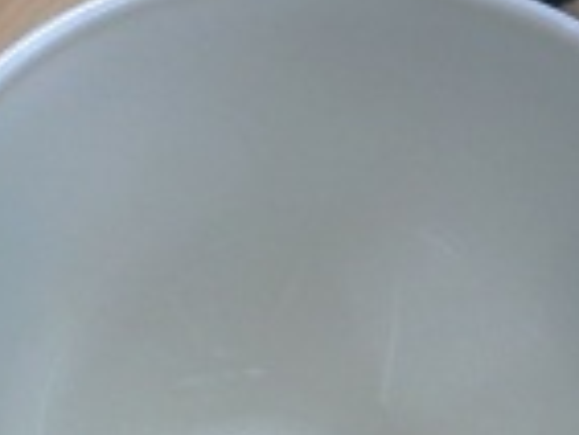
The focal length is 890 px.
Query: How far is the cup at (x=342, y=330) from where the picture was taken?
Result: 11.5 centimetres
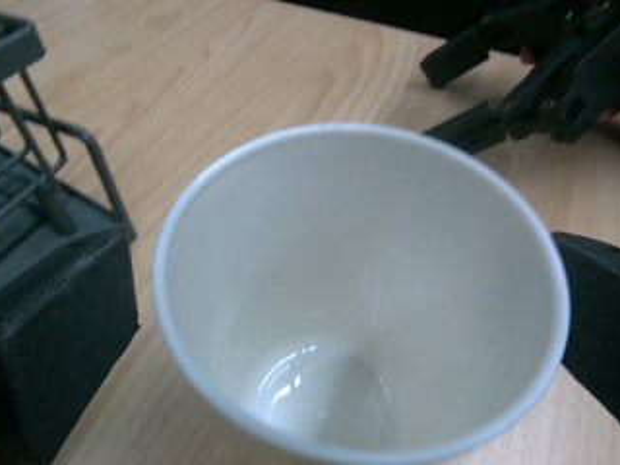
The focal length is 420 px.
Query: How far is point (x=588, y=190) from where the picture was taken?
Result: 23.6 centimetres
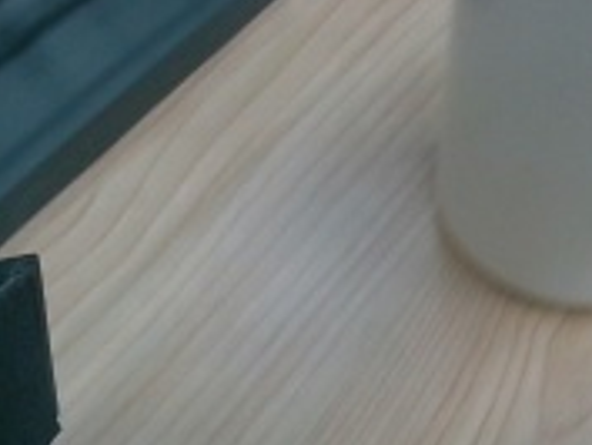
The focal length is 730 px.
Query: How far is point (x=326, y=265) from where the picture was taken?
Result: 18.4 centimetres
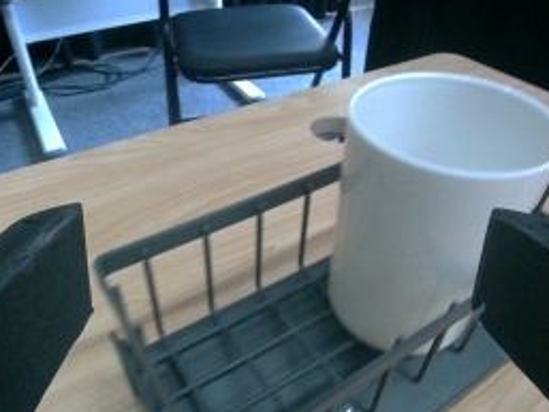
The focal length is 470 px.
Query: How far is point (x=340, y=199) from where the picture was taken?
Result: 18.5 centimetres
